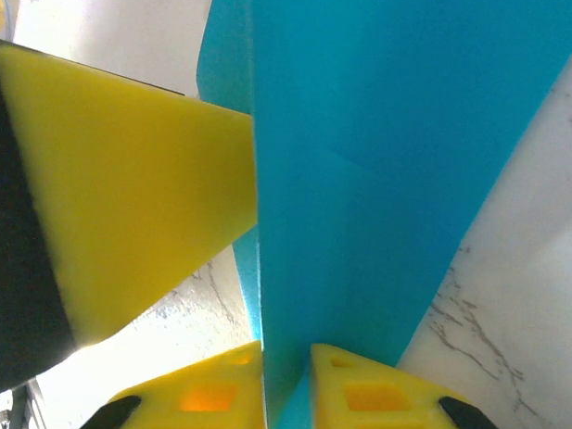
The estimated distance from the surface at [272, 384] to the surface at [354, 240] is 37mm.
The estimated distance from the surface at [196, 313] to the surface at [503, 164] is 108mm.
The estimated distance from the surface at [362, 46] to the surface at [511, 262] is 50mm.
